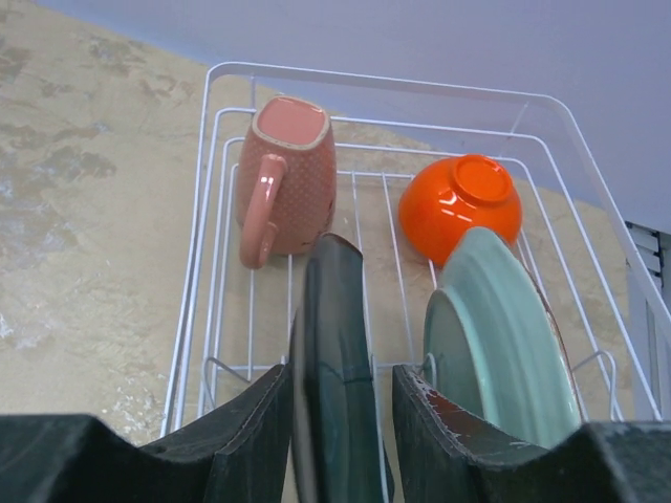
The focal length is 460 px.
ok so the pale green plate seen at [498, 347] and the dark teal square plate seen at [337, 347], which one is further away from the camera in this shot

pale green plate

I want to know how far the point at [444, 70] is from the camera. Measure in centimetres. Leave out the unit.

44.9

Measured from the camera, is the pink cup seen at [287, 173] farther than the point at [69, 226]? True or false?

False.

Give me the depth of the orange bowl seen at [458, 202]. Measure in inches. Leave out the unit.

14.3

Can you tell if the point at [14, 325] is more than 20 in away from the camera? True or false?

False.

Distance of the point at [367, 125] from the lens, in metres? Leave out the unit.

0.511

